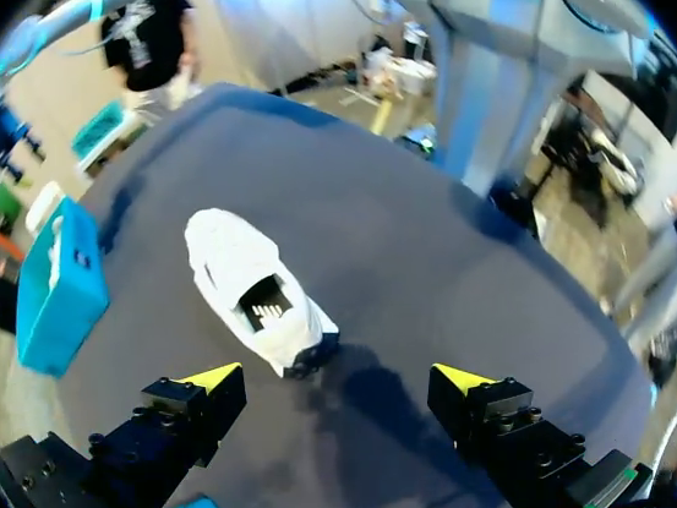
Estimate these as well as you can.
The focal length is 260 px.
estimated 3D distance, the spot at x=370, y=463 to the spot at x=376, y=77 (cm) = 244.4
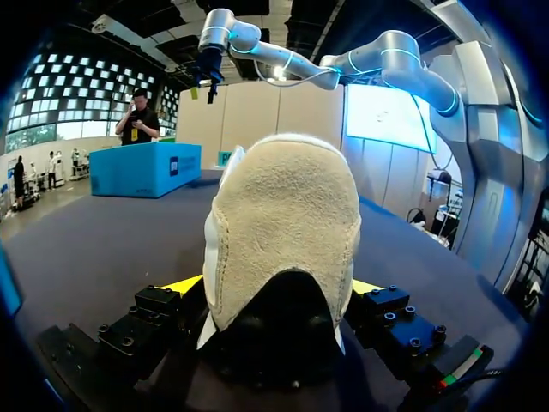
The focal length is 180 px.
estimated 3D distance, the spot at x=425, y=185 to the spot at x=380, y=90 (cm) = 172.0
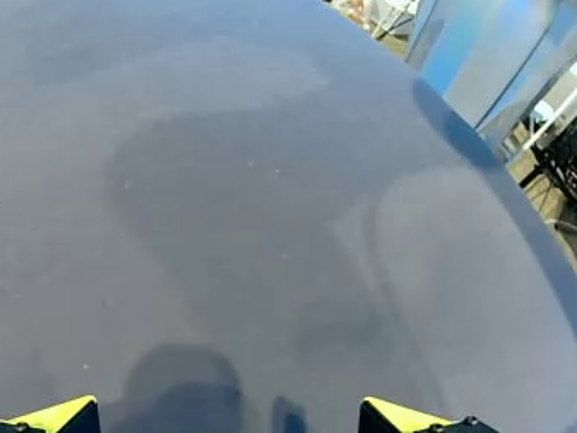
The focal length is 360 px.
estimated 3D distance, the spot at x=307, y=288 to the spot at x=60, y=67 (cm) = 34.4
